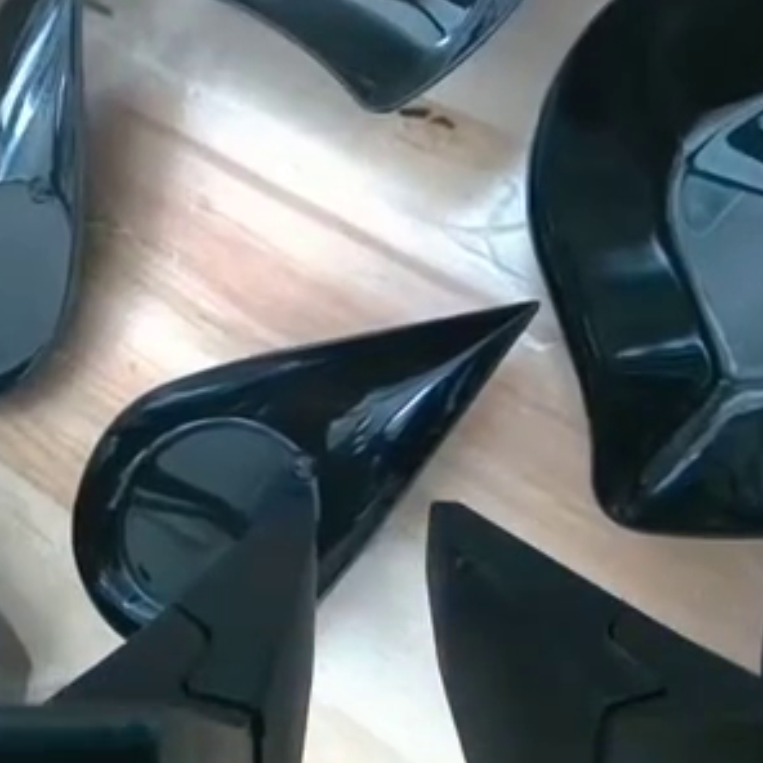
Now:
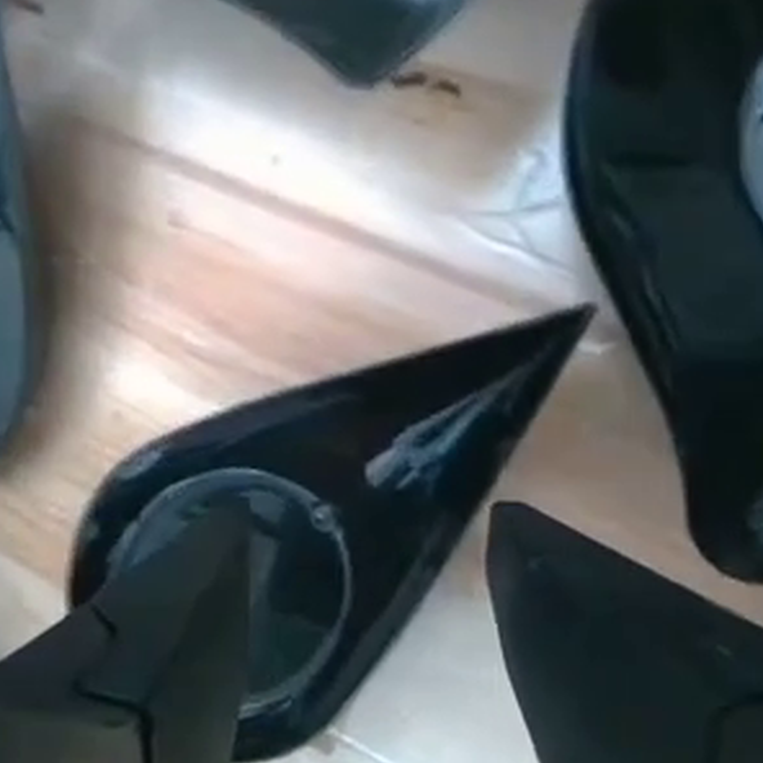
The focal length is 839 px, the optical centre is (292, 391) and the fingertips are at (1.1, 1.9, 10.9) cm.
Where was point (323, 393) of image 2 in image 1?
[308, 358]
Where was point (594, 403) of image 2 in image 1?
[528, 386]
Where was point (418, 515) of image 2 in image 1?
[377, 467]
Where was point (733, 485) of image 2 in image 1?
[628, 456]
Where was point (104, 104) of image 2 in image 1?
[153, 99]
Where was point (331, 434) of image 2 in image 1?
[313, 394]
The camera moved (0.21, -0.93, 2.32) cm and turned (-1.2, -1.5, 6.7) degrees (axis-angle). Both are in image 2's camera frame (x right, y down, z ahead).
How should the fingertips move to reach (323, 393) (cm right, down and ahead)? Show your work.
Match in image 1: (308, 358)
Lens distortion: small
With the camera's turn undone = (308, 358) rotated by (1.2, 1.5, -6.7) degrees = (325, 337)
Shift in y = 337 - 393 = -56 px
Pixels from centre = 337 - 391 = -54 px
Depth = (focal length * move down - pixels from centre * move ahead) / shift = (839 * (-0.93) - (-54) * 2.32) / (-56) = (-780.27 - (-125.28)) / (-56) = -654.99 / (-56) = 11.7 cm
Right of the camera = (x - centre x) * depth / focal length = (323 - 292) * 11.7 / 839 = 0.4 cm
Down from the camera = (y - centre y) * depth / focal length = (393 - 391) * 11.7 / 839 = 0.0 cm
Offset = (right, down, depth) - fingertips = (0.4, 0.0, 11.7) - (1.1, 1.9, 10.9) = (-0.7, -1.9, 0.8) cm
Would the fingertips close on that exact spot? maybe
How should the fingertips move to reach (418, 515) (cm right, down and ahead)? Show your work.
Match in image 1: (377, 467)
Lens distortion: small
With the camera's turn undone = (377, 467) rotated by (1.2, 1.5, -6.7) degrees = (406, 438)
Shift in y = 438 - 515 = -77 px
Pixels from centre = 438 - 391 = 47 px
Depth = (focal length * move down - pixels from centre * move ahead) / shift = (839 * (-0.93) - 47 * 2.32) / (-77) = (-780.27 - 109.04) / (-77) = -889.31 / (-77) = 11.5 cm
Right of the camera = (x - centre x) * depth / focal length = (418 - 292) * 11.5 / 839 = 1.7 cm
Down from the camera = (y - centre y) * depth / focal length = (515 - 391) * 11.5 / 839 = 1.7 cm
Offset = (right, down, depth) - fingertips = (1.7, 1.7, 11.5) - (1.1, 1.9, 10.9) = (0.6, -0.2, 0.6) cm
Would the fingertips close on that exact spot? maybe
